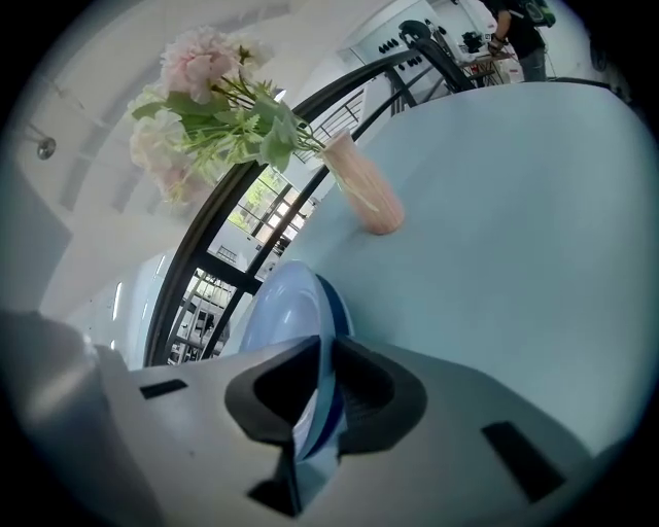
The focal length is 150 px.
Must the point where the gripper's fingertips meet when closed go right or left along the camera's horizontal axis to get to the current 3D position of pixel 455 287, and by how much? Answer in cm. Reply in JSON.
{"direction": "right", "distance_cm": 11.9}

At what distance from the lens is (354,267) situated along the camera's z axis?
0.216m

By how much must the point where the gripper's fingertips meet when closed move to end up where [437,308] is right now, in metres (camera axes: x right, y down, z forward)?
(0.103, -0.011, 0.011)

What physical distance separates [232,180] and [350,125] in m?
5.280

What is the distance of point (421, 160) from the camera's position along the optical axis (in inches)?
9.11

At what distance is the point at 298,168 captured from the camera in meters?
6.005

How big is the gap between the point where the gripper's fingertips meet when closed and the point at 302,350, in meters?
0.026

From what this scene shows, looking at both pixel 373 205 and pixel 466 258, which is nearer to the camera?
pixel 466 258

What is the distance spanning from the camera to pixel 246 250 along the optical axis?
594.4cm

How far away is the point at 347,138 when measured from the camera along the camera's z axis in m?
0.123

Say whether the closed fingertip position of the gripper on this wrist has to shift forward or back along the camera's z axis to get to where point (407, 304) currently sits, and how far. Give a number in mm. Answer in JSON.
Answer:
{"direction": "forward", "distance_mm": 32}

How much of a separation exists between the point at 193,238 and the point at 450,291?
564 millimetres

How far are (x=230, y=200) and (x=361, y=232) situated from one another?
0.396 m

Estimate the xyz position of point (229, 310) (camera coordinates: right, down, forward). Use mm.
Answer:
(-359, 179, 492)

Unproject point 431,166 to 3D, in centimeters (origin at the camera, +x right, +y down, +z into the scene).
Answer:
(17.2, -15.8, 20.6)

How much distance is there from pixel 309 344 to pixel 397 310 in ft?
0.317

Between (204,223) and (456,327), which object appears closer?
(456,327)

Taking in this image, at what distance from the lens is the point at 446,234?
143mm

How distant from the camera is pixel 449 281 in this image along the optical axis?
0.120 metres

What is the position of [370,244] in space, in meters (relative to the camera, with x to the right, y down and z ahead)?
(0.060, -0.024, 0.218)

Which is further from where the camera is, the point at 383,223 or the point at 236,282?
the point at 236,282

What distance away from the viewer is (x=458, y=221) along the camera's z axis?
13.8cm

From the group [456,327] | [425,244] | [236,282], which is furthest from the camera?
[236,282]

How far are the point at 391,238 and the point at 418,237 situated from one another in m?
0.036

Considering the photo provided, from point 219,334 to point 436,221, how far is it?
0.708 metres

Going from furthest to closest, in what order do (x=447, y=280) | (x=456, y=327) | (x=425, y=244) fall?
(x=425, y=244) → (x=447, y=280) → (x=456, y=327)

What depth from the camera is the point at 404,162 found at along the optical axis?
0.265m
